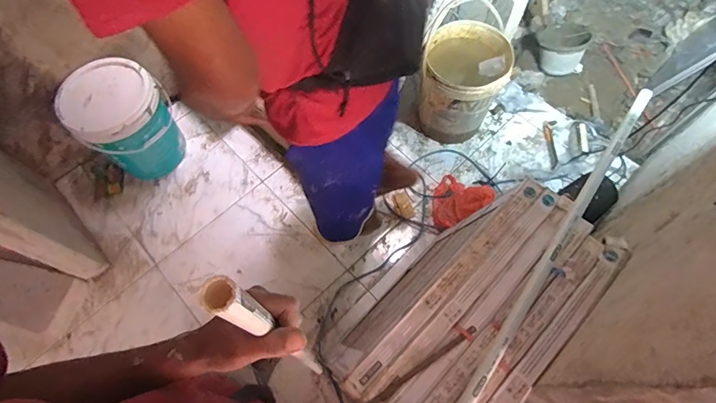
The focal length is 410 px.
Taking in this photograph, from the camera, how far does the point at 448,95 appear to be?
1414mm

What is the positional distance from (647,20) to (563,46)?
2.553 feet

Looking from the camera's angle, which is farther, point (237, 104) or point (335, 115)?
point (335, 115)

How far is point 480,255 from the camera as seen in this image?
87.8 cm

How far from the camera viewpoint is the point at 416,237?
1.53 m

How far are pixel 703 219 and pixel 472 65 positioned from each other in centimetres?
109.5

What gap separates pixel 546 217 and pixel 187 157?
1429mm

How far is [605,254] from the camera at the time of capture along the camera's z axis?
0.85 metres

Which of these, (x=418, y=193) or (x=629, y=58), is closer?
(x=418, y=193)

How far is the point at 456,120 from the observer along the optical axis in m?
1.54

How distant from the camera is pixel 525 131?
5.714ft

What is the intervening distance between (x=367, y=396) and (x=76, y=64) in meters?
1.47

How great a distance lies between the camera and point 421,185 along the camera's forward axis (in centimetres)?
159.3

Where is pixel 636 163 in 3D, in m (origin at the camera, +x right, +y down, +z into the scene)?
(1.134, -0.155, 1.674)

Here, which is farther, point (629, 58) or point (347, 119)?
point (629, 58)

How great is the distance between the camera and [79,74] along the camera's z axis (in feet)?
4.58

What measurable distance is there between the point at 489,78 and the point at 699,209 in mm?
881

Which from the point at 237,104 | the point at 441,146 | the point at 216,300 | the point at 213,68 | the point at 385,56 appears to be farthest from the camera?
the point at 441,146

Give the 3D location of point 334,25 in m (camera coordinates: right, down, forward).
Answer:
(-0.032, -0.239, 0.553)

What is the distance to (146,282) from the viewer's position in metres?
1.46

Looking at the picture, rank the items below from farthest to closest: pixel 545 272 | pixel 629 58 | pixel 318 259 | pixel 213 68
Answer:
pixel 629 58
pixel 318 259
pixel 545 272
pixel 213 68

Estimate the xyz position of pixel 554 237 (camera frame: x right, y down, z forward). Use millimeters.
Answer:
(418, 77, 869)
